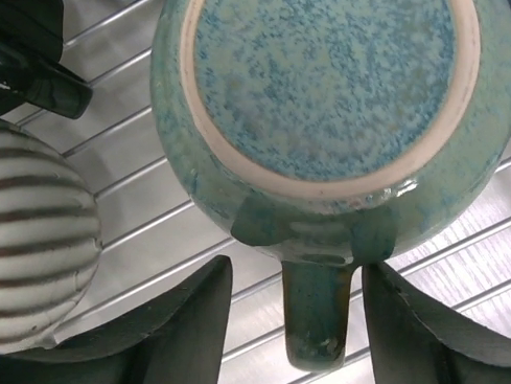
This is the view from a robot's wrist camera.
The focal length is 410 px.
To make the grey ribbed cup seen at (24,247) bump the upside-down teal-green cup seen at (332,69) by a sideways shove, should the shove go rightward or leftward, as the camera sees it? rightward
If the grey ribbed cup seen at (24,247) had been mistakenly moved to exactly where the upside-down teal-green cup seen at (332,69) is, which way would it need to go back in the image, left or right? left
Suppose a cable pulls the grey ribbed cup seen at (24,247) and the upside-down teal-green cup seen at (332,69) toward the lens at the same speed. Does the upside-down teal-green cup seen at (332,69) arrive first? yes
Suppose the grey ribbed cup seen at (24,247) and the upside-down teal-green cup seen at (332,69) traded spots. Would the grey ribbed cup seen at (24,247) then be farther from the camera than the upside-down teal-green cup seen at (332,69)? no
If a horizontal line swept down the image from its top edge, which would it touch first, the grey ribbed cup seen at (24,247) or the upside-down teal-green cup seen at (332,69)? the upside-down teal-green cup
